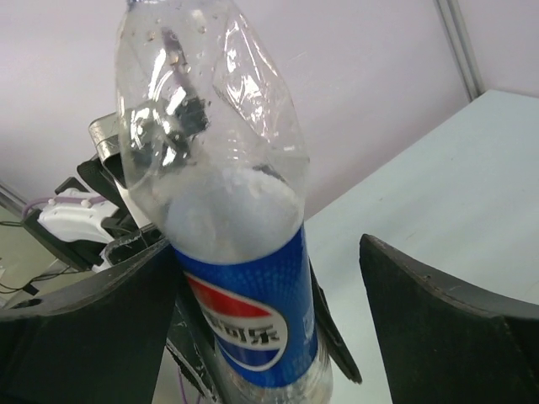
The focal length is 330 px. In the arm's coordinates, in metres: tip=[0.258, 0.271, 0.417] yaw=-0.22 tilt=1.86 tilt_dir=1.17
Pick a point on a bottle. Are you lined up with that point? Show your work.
Bottle: at (216, 159)
Going straight down, the gripper lands at: (330, 313)
Error right in the image ≈ 0.018 m (measured parallel to the ground, though from here the point appears left of the landing spot)
Error up in the image ≈ -0.033 m (measured parallel to the ground, though from here the point appears above the landing spot)
Image right, in the arm's axes = (cos(yaw), sin(yaw)) = (cos(-0.22), sin(-0.22)) = (0.976, -0.218)
Image up, in the arm's axes = (-sin(yaw), cos(yaw)) = (0.218, 0.976)
Move = error right × image right + error up × image up = 0.018 × (0.976, -0.218) + (-0.033) × (0.218, 0.976) = (0.010, -0.036) m
Goal = tip + move = (0.258, 0.271) + (0.010, -0.036) = (0.268, 0.235) m
Length of the move = √(0.010² + (-0.036)²) = 0.037 m
Lined up (within 0.02 m)? 0.037 ≥ 0.02, so no
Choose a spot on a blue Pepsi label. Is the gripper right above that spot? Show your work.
Blue Pepsi label: at (257, 307)
Going straight down, the gripper lands at: (330, 313)
Error right in the image ≈ -0.001 m
Error up in the image ≈ -0.041 m
Image right, in the arm's axes = (cos(yaw), sin(yaw)) = (cos(-0.22), sin(-0.22)) = (0.976, -0.218)
Image up, in the arm's axes = (-sin(yaw), cos(yaw)) = (0.218, 0.976)
Move = error right × image right + error up × image up = -0.001 × (0.976, -0.218) + (-0.041) × (0.218, 0.976) = (-0.010, -0.040) m
Goal = tip + move = (0.258, 0.271) + (-0.010, -0.040) = (0.248, 0.231) m
Length of the move = √((-0.010)² + (-0.040)²) = 0.041 m
Lined up (within 0.02 m)? 0.041 ≥ 0.02, so no
